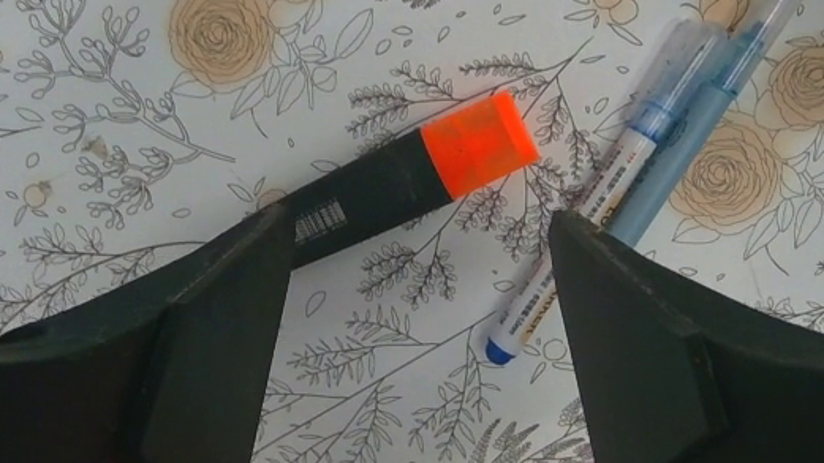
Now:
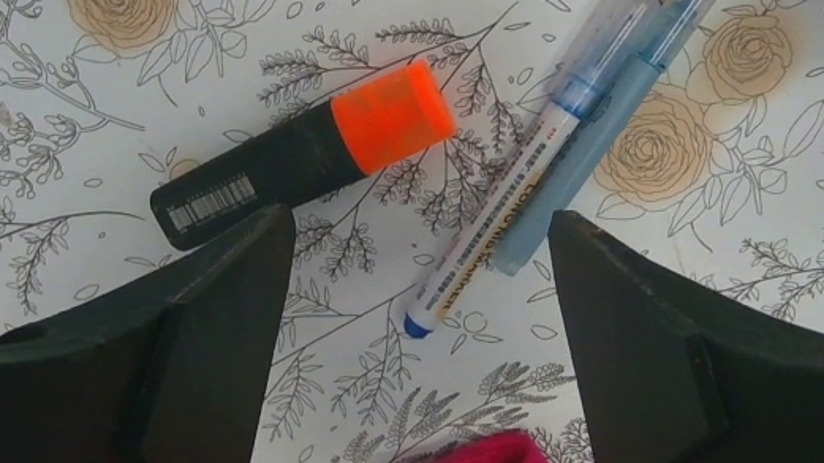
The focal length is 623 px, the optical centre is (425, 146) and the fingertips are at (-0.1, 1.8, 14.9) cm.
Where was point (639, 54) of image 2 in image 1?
[711, 82]
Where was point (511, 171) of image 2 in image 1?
[592, 194]
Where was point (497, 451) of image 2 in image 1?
out of view
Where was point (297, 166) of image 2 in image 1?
[387, 192]
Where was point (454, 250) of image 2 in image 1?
[537, 274]
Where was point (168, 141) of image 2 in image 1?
[257, 172]
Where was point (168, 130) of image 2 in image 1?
[258, 161]
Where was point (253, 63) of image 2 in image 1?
[343, 97]
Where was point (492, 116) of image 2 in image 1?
[570, 144]
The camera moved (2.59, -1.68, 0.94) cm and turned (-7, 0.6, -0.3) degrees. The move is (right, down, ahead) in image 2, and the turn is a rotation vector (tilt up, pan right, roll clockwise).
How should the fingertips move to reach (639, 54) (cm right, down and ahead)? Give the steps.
In image 1: (711, 82)
Lens distortion: small
Corrected for the turn = (711, 82) rotated by (7, -0.6, 0.3) degrees = (709, 6)
Shift in x = 709 - 639 = 70 px
Pixels from centre = 709 - 425 = 284 px
Depth = (focal length * move right - pixels from centre * move ahead) / shift = (623 * 2.59 - 284 * 0.94) / 70 = (1613.57 - 266.96) / 70 = 1346.61 / 70 = 19.2 cm
Right of the camera = (x - centre x) * depth / focal length = (639 - 425) * 19.2 / 623 = 6.6 cm
Down from the camera = (y - centre y) * depth / focal length = (54 - 146) * 19.2 / 623 = -2.8 cm
Offset = (right, down, depth) - fingertips = (6.6, -2.8, 19.2) - (-0.1, 1.8, 14.9) = (6.7, -4.6, 4.3) cm
Between the fingers? no
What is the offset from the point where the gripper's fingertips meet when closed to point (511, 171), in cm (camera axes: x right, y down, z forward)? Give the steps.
In image 1: (592, 194)
Lens distortion: small
Corrected for the turn = (592, 194) rotated by (7, -0.6, 0.3) degrees = (585, 119)
Shift in x = 585 - 511 = 74 px
Pixels from centre = 585 - 425 = 160 px
Depth = (focal length * move right - pixels from centre * move ahead) / shift = (623 * 2.59 - 160 * 0.94) / 74 = (1613.57 - 150.4) / 74 = 1463.17 / 74 = 19.8 cm
Right of the camera = (x - centre x) * depth / focal length = (511 - 425) * 19.8 / 623 = 2.7 cm
Down from the camera = (y - centre y) * depth / focal length = (171 - 146) * 19.8 / 623 = 0.8 cm
Offset = (right, down, depth) - fingertips = (2.7, 0.8, 19.8) - (-0.1, 1.8, 14.9) = (2.8, -1.0, 4.9) cm
Between the fingers? no
